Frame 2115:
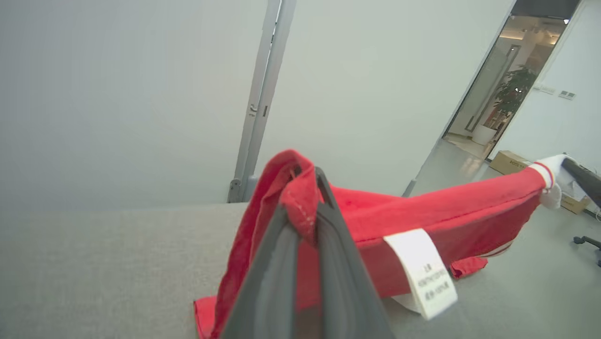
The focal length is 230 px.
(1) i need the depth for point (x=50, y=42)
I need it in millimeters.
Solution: ~429 millimetres
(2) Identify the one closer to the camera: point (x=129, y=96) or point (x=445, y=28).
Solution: point (x=129, y=96)
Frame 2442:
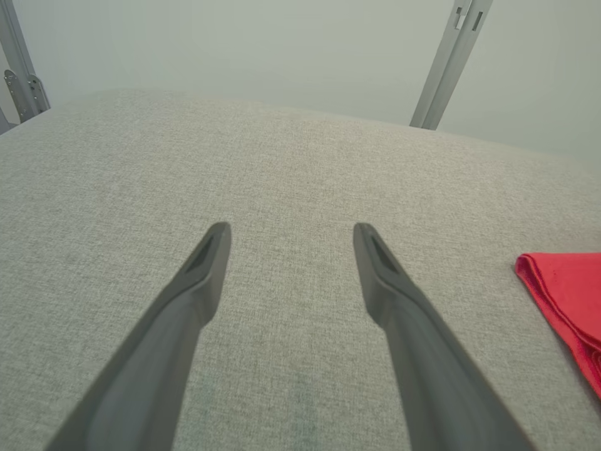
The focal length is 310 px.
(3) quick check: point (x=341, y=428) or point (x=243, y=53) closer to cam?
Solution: point (x=341, y=428)
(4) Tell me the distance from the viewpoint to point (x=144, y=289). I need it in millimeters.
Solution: ~180 millimetres
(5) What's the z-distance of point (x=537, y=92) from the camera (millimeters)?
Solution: ~688 millimetres
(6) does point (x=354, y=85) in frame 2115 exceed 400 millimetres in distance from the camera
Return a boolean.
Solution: true
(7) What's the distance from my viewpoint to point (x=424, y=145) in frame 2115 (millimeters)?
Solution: ~1209 millimetres
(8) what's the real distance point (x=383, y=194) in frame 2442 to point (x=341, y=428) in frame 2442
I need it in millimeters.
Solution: ~186 millimetres
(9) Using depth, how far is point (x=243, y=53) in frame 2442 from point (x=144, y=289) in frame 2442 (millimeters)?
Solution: ~653 millimetres
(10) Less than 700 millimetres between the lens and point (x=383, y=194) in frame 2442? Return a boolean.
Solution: true
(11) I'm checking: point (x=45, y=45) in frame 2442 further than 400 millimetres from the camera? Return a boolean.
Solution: true
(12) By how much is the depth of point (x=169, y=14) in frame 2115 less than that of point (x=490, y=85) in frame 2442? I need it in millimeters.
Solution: 185 millimetres
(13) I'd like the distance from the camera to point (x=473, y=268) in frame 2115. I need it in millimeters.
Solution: ~493 millimetres
